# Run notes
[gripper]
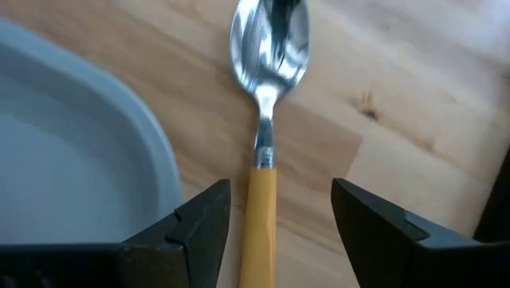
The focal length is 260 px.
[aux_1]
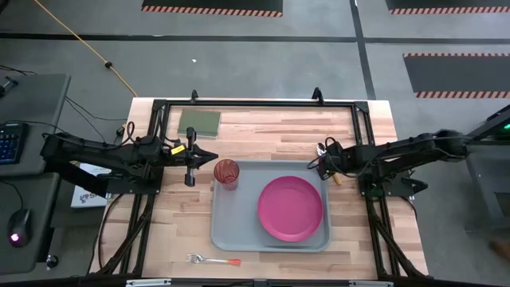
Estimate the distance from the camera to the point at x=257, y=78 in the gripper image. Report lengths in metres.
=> 0.135
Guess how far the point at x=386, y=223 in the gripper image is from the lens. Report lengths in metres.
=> 0.068
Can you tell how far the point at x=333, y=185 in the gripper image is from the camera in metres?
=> 0.106
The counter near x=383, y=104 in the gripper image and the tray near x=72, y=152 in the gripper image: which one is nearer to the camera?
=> tray
